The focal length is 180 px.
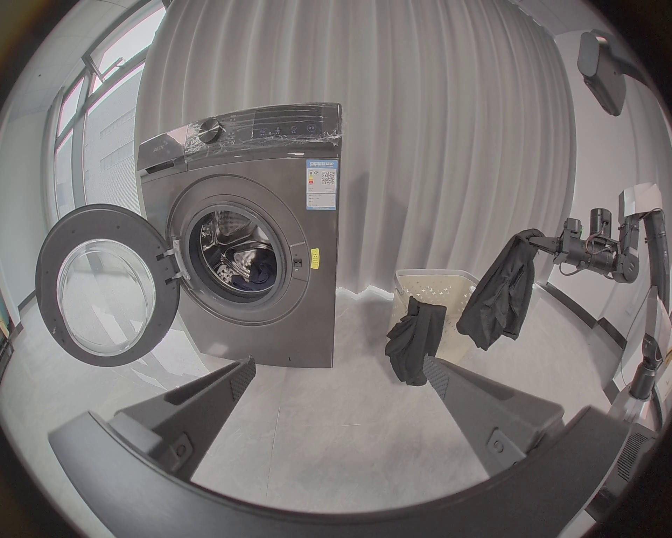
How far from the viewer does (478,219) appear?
96.3 centimetres

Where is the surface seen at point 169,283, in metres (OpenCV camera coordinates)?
(-0.491, 0.043, 0.420)

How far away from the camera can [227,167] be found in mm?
344

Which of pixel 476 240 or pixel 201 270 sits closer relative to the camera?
pixel 201 270

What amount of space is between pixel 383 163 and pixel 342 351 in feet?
3.117

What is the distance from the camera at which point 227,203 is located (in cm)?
38.9

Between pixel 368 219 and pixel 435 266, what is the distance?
0.547 metres

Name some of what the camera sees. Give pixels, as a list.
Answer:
- open door (106, 284)

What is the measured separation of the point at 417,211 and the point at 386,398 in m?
0.927

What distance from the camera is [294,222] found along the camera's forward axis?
41.5 centimetres

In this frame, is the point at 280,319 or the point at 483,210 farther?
the point at 483,210

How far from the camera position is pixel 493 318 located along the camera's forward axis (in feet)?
1.077

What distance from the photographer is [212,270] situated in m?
0.554

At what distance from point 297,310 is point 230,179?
0.390m

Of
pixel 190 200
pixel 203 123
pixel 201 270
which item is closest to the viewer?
pixel 203 123

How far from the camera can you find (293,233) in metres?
0.429

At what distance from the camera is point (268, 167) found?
35.1 cm

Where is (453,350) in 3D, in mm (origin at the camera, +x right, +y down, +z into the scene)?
(463, 323, 599)
